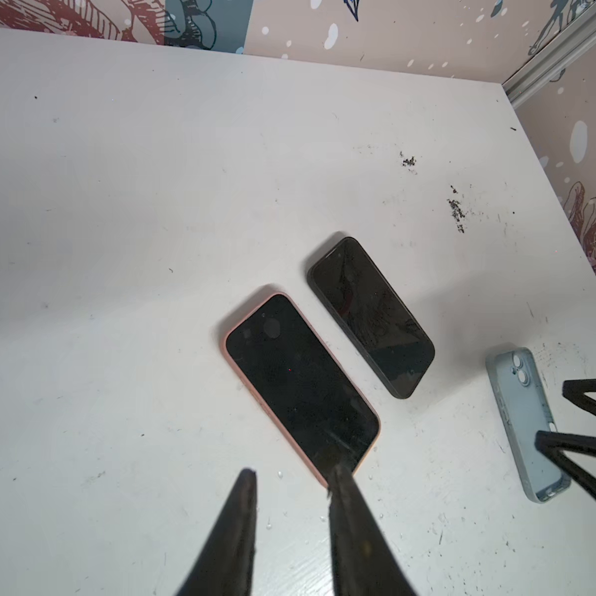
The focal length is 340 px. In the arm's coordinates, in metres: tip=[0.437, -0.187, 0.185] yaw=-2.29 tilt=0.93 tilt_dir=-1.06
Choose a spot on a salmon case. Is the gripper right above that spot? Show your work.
Salmon case: pixel (300, 386)
Where the gripper would land: (191, 456)
Offset right in the picture ≈ 0.080 m
Offset up in the picture ≈ 0.048 m
Picture right, in the arm's axes = (cos(yaw), sin(yaw)) = (cos(-2.29), sin(-2.29)) = (-0.659, -0.752)
Picture up, in the arm's axes = (-sin(yaw), cos(yaw)) = (0.752, -0.659)
Move = offset right × picture right + offset up × picture up = 0.080 × (-0.659, -0.752) + 0.048 × (0.752, -0.659) = (-0.017, -0.092) m
New position = tip + move = (0.437, -0.187) + (-0.017, -0.092) = (0.420, -0.279) m
Length of the move = √((-0.017)² + (-0.092)²) = 0.094 m
Lined up (within 0.02 m)? 0.094 ≥ 0.02, so no
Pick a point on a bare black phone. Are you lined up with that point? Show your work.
Bare black phone: pixel (372, 317)
Where the gripper would land: (191, 456)
Offset right in the picture ≈ 0.160 m
Offset up in the picture ≈ 0.113 m
Picture right, in the arm's axes = (cos(yaw), sin(yaw)) = (cos(-2.29), sin(-2.29)) = (-0.659, -0.752)
Picture up, in the arm's axes = (-sin(yaw), cos(yaw)) = (0.752, -0.659)
Move = offset right × picture right + offset up × picture up = 0.160 × (-0.659, -0.752) + 0.113 × (0.752, -0.659) = (-0.020, -0.195) m
New position = tip + move = (0.437, -0.187) + (-0.020, -0.195) = (0.417, -0.382) m
Length of the move = √((-0.020)² + (-0.195)²) = 0.196 m
Lined up (within 0.02 m)? 0.196 ≥ 0.02, so no
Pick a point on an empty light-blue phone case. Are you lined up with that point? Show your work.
Empty light-blue phone case: pixel (525, 428)
Where the gripper would land: (191, 456)
Offset right in the picture ≈ 0.370 m
Offset up in the picture ≈ 0.018 m
Picture right, in the arm's axes = (cos(yaw), sin(yaw)) = (cos(-2.29), sin(-2.29)) = (-0.659, -0.752)
Picture up, in the arm's axes = (-sin(yaw), cos(yaw)) = (0.752, -0.659)
Move = offset right × picture right + offset up × picture up = 0.370 × (-0.659, -0.752) + 0.018 × (0.752, -0.659) = (-0.230, -0.290) m
New position = tip + move = (0.437, -0.187) + (-0.230, -0.290) = (0.207, -0.477) m
Length of the move = √((-0.230)² + (-0.290)²) = 0.370 m
Lined up (within 0.02 m)? 0.370 ≥ 0.02, so no
